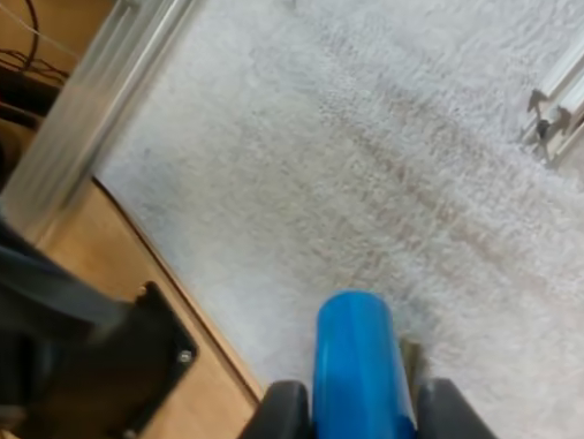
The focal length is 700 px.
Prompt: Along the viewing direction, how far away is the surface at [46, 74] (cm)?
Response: around 167.4 centimetres

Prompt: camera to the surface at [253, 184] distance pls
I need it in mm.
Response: around 474 millimetres

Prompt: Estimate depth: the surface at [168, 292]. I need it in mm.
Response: around 507 millimetres

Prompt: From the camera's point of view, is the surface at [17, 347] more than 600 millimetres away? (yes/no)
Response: no

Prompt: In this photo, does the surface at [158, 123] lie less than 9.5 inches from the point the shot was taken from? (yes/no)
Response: no

